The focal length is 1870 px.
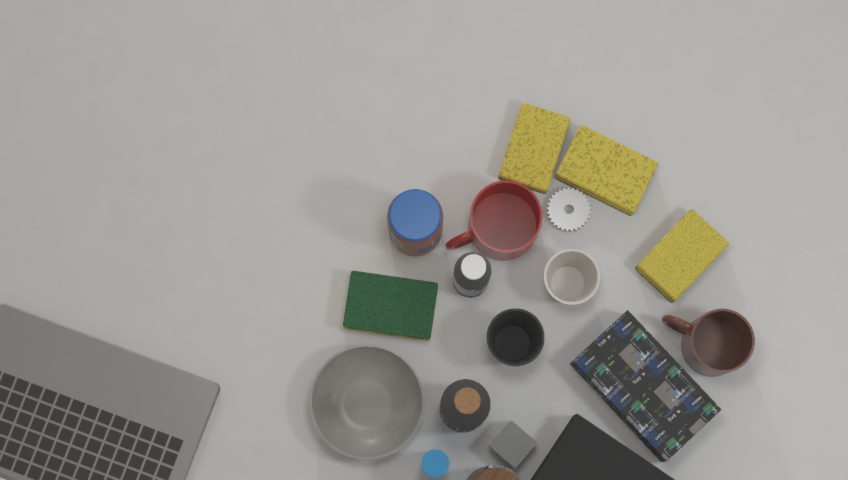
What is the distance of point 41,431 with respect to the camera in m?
2.358

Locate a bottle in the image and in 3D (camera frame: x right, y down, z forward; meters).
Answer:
[471, 274], at (0.057, 0.041, 2.251)

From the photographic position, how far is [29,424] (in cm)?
236.0

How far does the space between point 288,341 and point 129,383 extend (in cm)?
20.7

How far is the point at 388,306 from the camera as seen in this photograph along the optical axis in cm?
236.0

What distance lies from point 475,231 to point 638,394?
286 millimetres

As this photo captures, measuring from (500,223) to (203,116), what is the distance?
408mm

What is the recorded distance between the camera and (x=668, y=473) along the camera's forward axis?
236.5cm

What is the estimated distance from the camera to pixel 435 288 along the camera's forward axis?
2.363 metres

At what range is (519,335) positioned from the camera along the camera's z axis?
2.384m

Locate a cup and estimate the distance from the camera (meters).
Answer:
[572, 276], 2.394 meters

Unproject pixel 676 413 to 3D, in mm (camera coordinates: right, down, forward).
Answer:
(312, 215, 2317)

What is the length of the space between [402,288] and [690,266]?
364 mm

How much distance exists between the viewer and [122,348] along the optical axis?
2373mm

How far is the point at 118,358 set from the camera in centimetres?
237.1

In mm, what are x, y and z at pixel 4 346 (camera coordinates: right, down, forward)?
(-531, 135, 2373)
